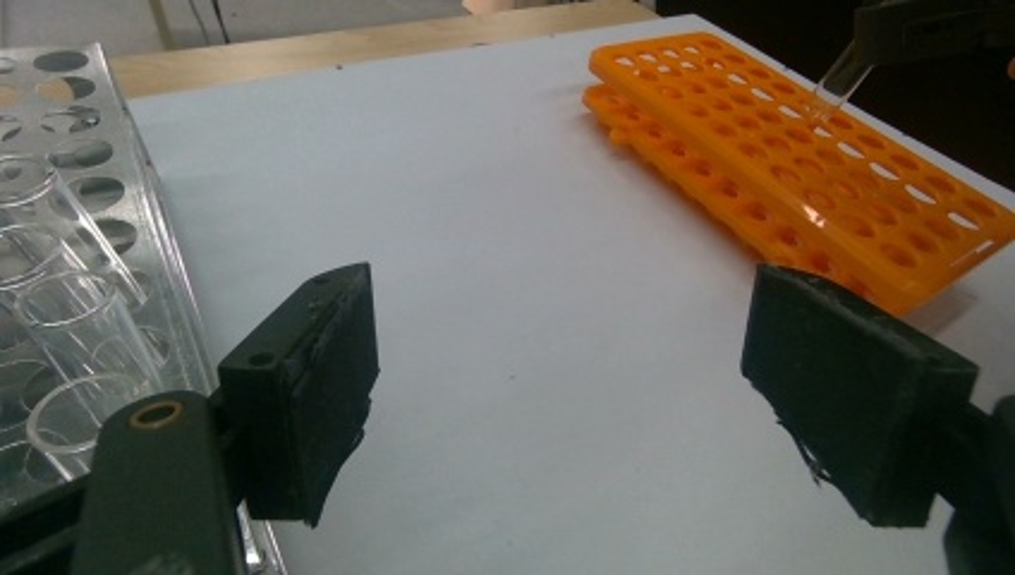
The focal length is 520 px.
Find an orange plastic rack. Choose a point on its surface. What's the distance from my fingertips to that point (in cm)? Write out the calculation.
Where the fingertips would meet: at (553, 297), depth ≈ 11.2 cm
Orange plastic rack: at (848, 209), depth ≈ 26.3 cm
Forward = object depth - fingertip depth = 26.3 - 11.2 = 15.1 cm
Right of the fingertips ≈ 16.4 cm
Down from the fingertips ≈ -4.2 cm
Distance = sqrt(forward^2 + right^2 + down^2) = sqrt(15.1^2 + 16.4^2 + (-4.2)^2) = 22.7 cm
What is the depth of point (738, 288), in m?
0.285
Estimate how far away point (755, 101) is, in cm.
33.0
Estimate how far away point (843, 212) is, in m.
0.261
